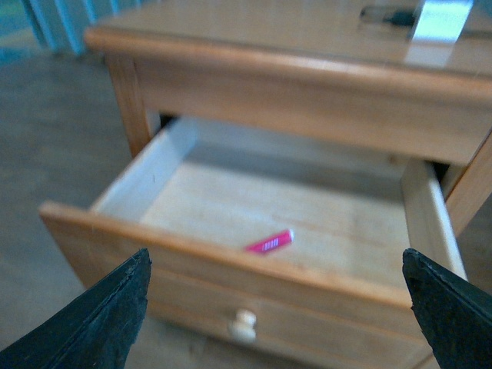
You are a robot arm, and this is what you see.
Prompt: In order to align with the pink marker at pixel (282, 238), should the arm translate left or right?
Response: Right

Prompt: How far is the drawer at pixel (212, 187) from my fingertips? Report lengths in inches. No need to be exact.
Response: 14 in

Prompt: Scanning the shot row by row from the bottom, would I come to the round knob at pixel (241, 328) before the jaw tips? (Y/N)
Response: Y

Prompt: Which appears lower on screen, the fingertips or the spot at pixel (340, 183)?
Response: The fingertips

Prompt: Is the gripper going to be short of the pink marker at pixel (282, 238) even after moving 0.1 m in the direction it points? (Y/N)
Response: Y

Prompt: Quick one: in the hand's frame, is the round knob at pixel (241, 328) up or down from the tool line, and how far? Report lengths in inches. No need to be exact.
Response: Down by 6 in

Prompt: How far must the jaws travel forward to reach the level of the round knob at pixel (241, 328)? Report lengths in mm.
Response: 85 mm

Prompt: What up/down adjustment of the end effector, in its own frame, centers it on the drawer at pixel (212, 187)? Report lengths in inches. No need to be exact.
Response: Down by 6 in

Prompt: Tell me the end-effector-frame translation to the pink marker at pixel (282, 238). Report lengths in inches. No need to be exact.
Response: Right by 1 in, down by 7 in and forward by 8 in

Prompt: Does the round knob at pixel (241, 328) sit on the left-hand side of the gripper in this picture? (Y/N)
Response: Y

